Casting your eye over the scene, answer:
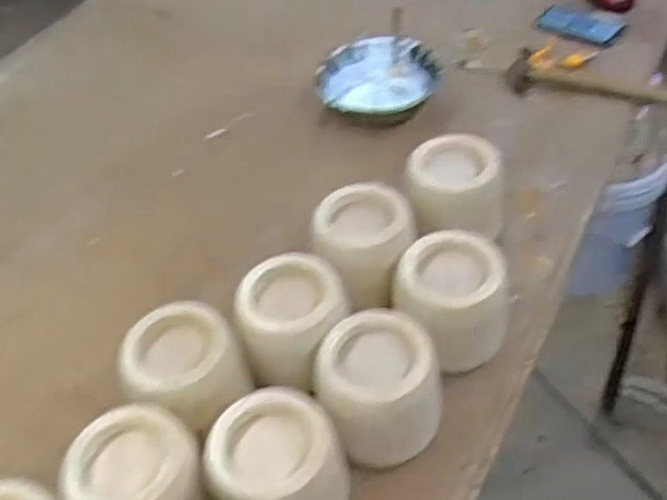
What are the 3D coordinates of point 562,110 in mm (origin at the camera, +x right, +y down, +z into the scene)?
(364, -221, 1134)

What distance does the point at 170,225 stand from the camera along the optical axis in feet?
3.56

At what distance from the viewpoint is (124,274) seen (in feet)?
3.41

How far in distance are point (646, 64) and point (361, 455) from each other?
0.85 meters

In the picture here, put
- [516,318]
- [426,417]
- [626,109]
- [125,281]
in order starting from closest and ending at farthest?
[426,417] < [516,318] < [125,281] < [626,109]

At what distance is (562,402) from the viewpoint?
1.44 m

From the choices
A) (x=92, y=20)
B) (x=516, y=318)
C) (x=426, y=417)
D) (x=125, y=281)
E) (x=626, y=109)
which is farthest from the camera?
(x=92, y=20)

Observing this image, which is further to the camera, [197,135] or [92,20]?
[92,20]

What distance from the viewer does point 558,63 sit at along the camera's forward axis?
1.20 metres

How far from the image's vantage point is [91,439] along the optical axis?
0.72 metres

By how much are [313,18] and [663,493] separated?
1.13 m

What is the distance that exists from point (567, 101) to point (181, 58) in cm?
68.0

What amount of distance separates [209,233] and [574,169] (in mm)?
550

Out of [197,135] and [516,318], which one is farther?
[197,135]

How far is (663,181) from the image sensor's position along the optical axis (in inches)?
55.34

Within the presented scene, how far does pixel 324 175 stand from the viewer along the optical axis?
3.743ft

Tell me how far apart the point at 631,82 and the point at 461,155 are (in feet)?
1.42

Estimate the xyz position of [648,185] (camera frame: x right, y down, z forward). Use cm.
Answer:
(61.6, -12.5, 139.8)

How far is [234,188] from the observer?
3.715 feet

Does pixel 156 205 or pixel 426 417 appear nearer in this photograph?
pixel 426 417

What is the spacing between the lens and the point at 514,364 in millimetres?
869

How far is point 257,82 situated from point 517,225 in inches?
21.39

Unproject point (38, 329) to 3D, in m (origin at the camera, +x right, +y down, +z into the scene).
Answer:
(-0.406, 0.109, 0.984)
